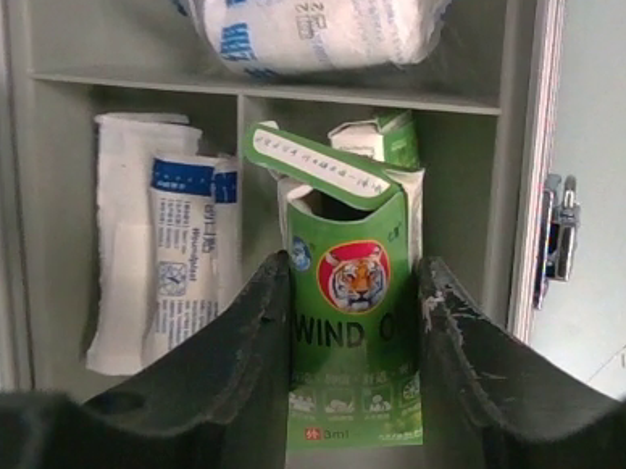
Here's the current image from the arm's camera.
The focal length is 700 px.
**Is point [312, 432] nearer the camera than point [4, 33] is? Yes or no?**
yes

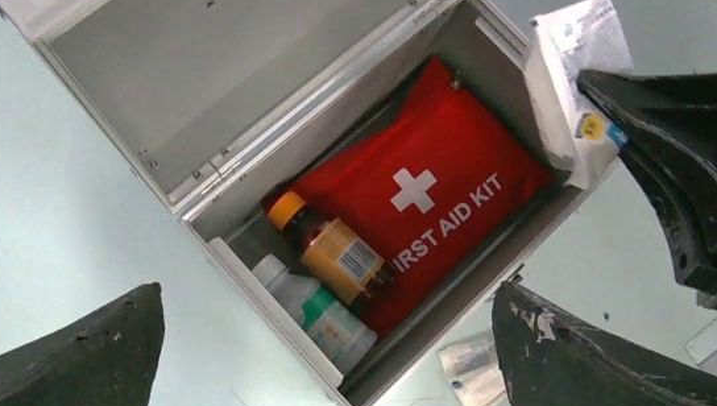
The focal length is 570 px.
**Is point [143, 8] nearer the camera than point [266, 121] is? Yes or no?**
yes

